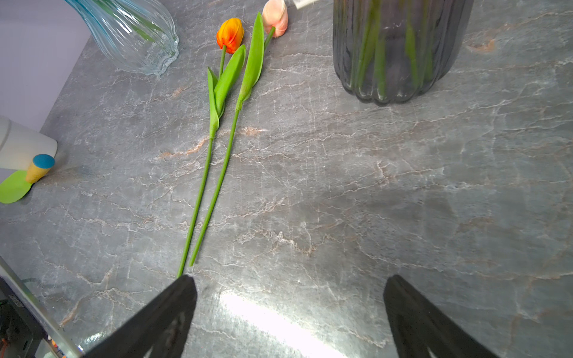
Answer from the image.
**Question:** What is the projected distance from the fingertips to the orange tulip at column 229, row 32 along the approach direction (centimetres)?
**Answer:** 26.1 centimetres

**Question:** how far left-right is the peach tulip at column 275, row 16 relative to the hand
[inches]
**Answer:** 0.7 inches to the left

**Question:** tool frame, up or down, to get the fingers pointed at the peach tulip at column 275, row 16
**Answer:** up

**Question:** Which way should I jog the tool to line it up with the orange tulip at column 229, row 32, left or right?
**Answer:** left

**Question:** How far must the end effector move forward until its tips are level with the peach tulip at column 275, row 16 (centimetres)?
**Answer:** 24.5 centimetres

